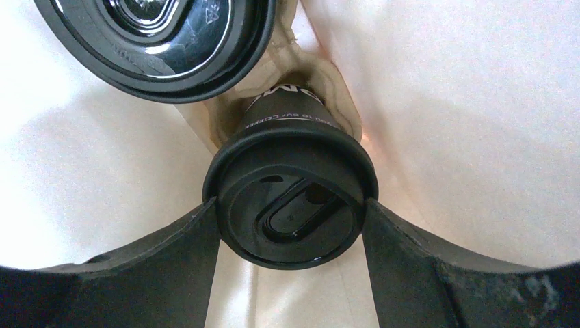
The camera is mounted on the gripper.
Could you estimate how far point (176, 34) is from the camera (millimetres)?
About 133 mm
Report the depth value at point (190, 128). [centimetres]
About 24.6 cm
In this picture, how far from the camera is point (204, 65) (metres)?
About 0.142 m
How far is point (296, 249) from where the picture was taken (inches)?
About 5.9 in
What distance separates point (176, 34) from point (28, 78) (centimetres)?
About 13.2 cm
